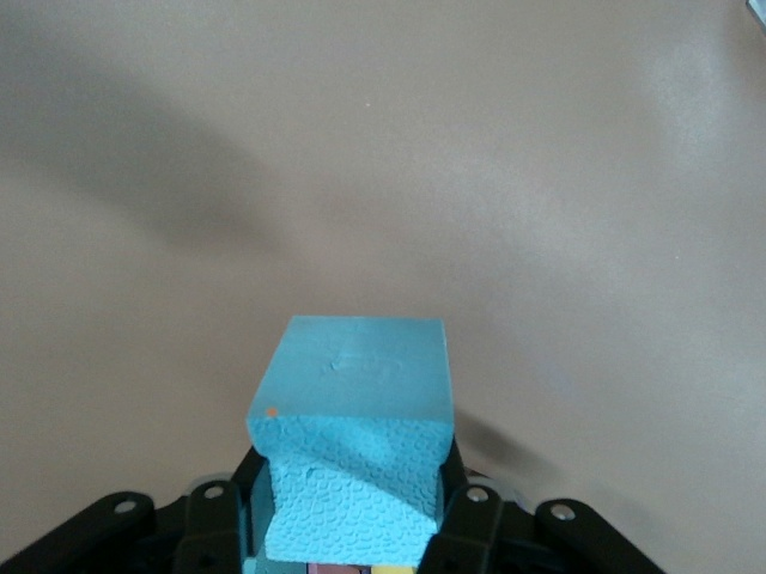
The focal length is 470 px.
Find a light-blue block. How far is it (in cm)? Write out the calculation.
Location: (350, 419)
Opposite edges: (251, 438), (450, 442)
Size in the image = √((450 − 251)² + (442 − 438)²) = 199 px
Real size ≈ 5.5 cm
Distance from the camera = focal length × real size ÷ size in the image = 470 × 5.5 ÷ 199 = 13.0 cm
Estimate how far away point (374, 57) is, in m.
0.30
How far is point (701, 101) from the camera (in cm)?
34.8
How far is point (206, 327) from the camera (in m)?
0.36
